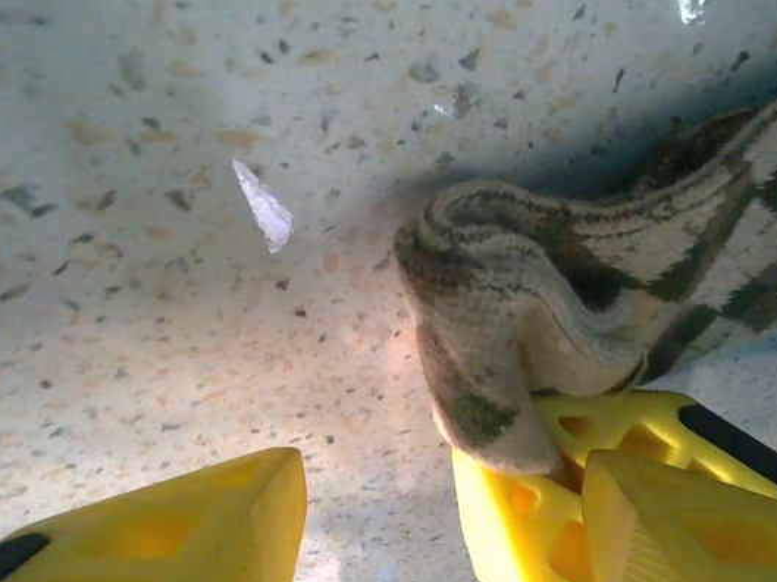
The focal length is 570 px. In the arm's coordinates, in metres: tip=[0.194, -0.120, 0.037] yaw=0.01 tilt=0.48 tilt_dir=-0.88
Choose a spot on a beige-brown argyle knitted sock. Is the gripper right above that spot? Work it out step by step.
Beige-brown argyle knitted sock: at (611, 253)
Going straight down, the gripper lands at: (395, 333)
Error right in the picture ≈ 0.035 m
Error up in the picture ≈ 0.024 m
Picture right, in the arm's axes = (cos(yaw), sin(yaw)) = (cos(0.01), sin(0.01)) = (1.000, 0.010)
Picture up, in the arm's axes = (-sin(yaw), cos(yaw)) = (-0.010, 1.000)
Move = error right × picture right + error up × picture up = 0.035 × (1.000, 0.010) + 0.024 × (-0.010, 1.000) = (0.035, 0.024) m
New position = tip + move = (0.194, -0.120) + (0.035, 0.024) = (0.229, -0.096) m
Length of the move = √(0.035² + 0.024²) = 0.042 m
Lined up (within 0.02 m)? 0.042 ≥ 0.02, so no
